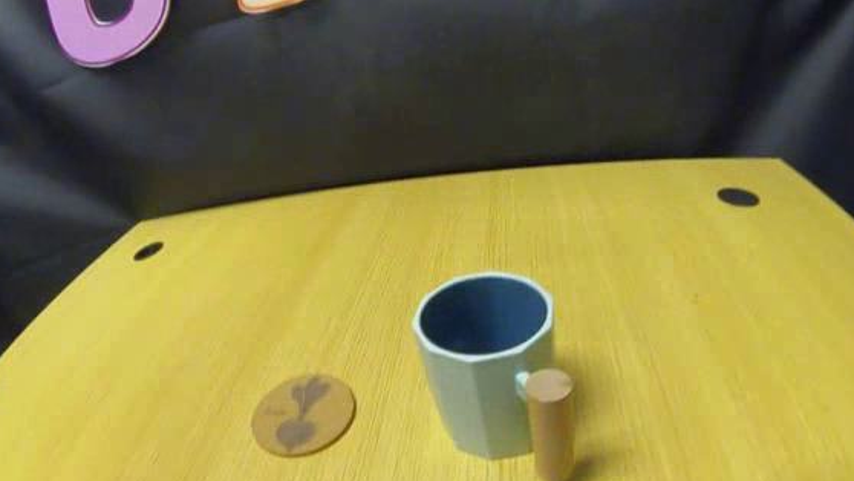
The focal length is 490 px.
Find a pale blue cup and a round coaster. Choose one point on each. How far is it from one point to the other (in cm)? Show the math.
Pale blue cup: at (481, 323), depth ≈ 30.6 cm
Round coaster: at (303, 415), depth ≈ 33.1 cm
Difference in the image plane ≈ 15.1 cm
Depth difference = 33.1 - 30.6 = 2.5 cm
Straight-line distance = sqrt(difference in the image plane^2 + depth difference^2) = sqrt(15.1^2 + 2.5^2) = 15.3 cm
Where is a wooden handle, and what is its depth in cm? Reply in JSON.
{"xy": [548, 385], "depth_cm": 21.4}
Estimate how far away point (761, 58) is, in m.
0.577
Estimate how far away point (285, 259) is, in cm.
53.4
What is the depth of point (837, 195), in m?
0.701
